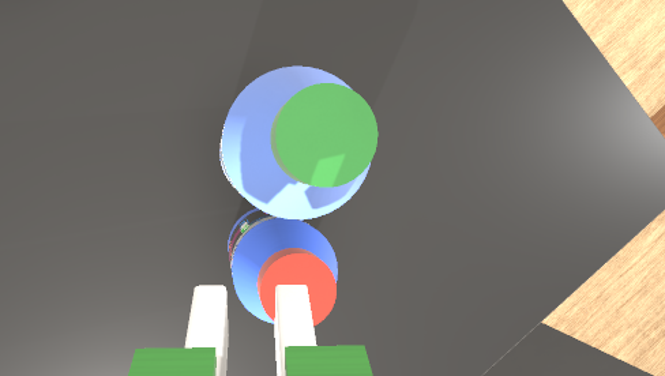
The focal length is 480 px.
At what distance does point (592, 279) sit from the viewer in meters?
1.388

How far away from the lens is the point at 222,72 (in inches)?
11.06

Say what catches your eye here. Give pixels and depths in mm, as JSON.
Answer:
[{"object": "bottle", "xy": [281, 263], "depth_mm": 183}]

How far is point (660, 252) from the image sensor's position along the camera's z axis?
1.433 meters

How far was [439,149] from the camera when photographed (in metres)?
0.316

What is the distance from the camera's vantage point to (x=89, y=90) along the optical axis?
26.2 cm

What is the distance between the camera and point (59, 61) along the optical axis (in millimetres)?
258

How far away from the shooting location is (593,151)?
1.122 ft

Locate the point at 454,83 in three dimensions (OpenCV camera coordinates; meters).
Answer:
(0.073, -0.065, 0.317)

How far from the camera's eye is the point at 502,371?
84.9cm
